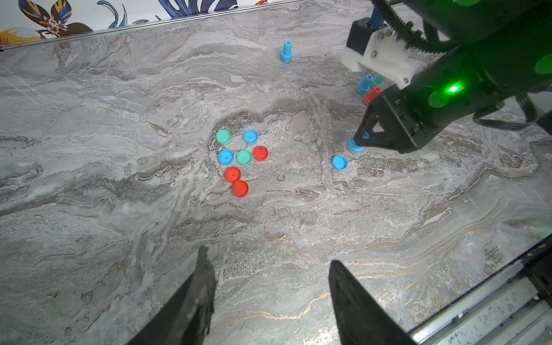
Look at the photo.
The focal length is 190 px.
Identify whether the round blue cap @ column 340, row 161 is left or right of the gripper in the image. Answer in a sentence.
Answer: In the photo, the round blue cap @ column 340, row 161 is found to the right of the gripper.
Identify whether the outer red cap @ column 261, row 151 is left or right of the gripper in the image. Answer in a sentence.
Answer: In the photo, the outer red cap @ column 261, row 151 is found to the left of the gripper.
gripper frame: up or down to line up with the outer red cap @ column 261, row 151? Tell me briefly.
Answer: The gripper should go down.
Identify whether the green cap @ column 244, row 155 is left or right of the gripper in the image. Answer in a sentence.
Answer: In the photo, the green cap @ column 244, row 155 is found to the left of the gripper.
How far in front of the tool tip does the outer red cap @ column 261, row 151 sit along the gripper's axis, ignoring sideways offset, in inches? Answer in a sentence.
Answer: Counting only the direction the gripper points, the outer red cap @ column 261, row 151 is ahead of the jaw tips by 10.1 in.
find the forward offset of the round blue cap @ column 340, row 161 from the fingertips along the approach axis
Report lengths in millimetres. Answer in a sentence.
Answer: Along the tool axis, the round blue cap @ column 340, row 161 sits beyond the tool tip by 253 mm.
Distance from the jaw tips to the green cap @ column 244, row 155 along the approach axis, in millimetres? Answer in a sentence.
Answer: Moving straight along its axis, the tool tip reaches the level of the green cap @ column 244, row 155 after 250 mm.
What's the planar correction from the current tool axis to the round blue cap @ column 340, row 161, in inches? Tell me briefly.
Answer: Go 4.9 in right and 2.7 in down.
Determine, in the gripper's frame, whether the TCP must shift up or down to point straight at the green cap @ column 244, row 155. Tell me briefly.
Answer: Go down.
